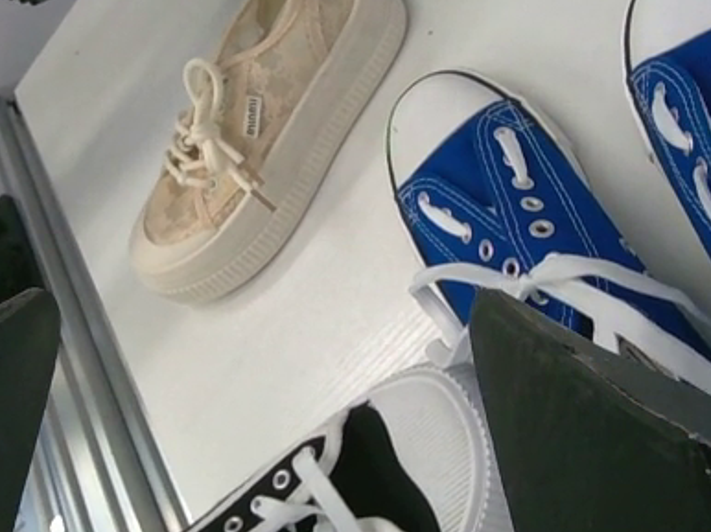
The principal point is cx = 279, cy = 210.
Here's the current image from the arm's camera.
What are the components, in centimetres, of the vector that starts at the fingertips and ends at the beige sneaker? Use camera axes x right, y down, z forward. (2.2, -11.6, 27.3)
